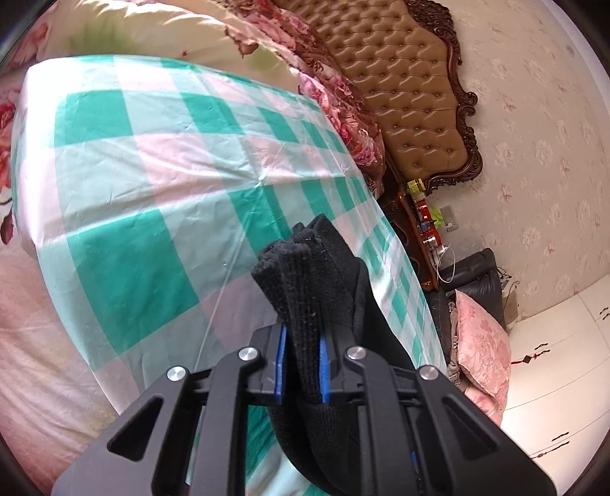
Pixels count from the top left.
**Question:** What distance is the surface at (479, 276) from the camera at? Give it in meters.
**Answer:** Depth: 1.20 meters.

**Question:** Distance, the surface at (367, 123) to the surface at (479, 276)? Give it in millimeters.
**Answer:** Looks like 1138 millimeters.

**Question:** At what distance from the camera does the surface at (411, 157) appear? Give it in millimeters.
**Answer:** Approximately 1264 millimeters.

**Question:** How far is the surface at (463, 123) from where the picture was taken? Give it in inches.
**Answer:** I'd say 41 inches.

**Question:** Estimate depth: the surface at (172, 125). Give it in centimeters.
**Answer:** 14 centimeters.

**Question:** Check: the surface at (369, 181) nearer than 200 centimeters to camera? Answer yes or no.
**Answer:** yes

